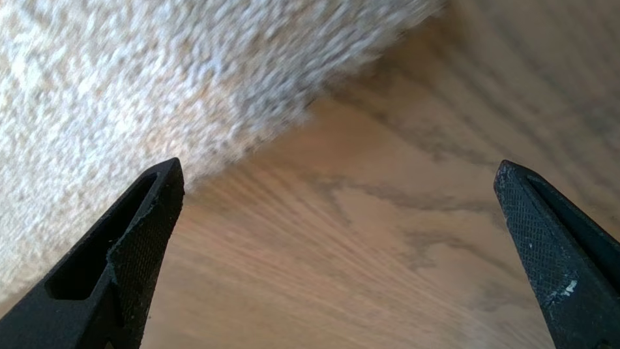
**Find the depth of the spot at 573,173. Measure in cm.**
20.7 cm from the camera.

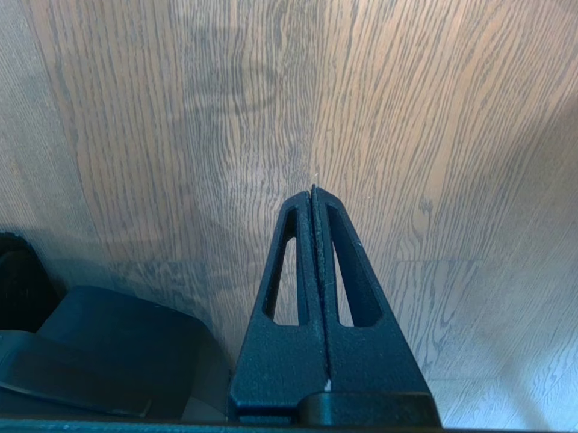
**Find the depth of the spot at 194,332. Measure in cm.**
53.0 cm from the camera.

